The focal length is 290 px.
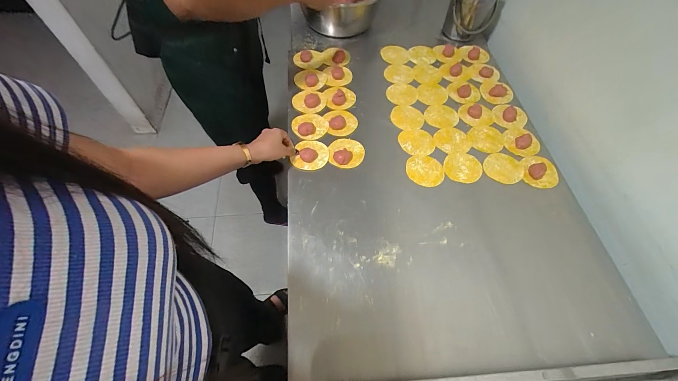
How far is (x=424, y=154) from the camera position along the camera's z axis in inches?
25.59

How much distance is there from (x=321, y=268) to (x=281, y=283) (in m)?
0.809

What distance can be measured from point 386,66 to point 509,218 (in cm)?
49.0

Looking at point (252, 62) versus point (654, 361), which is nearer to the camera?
point (654, 361)

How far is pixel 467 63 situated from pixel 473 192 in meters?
0.404

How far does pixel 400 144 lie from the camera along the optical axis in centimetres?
65.9

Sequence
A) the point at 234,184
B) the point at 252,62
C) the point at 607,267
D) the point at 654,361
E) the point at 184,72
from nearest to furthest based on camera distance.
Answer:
1. the point at 654,361
2. the point at 607,267
3. the point at 184,72
4. the point at 252,62
5. the point at 234,184

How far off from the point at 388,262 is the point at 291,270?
17.5 cm

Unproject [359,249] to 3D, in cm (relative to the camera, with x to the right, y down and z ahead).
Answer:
(3.8, 10.9, 53.3)

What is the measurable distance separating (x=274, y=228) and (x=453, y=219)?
3.176ft

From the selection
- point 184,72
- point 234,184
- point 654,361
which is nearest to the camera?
point 654,361

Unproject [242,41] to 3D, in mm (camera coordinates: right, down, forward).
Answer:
(-344, -528, 1019)

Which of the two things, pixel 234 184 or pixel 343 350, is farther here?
pixel 234 184

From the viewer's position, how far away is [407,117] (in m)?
0.705

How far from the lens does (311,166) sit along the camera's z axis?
2.040ft

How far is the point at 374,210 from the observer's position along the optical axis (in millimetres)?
580

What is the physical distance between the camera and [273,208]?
1.382m

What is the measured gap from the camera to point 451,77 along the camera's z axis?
0.761m

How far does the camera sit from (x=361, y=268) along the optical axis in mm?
514

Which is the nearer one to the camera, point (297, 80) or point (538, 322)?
point (538, 322)

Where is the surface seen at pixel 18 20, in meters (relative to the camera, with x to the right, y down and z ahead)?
(-1.298, -0.688, 1.161)

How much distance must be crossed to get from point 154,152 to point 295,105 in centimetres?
38.7

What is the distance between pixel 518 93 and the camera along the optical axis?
0.861 meters
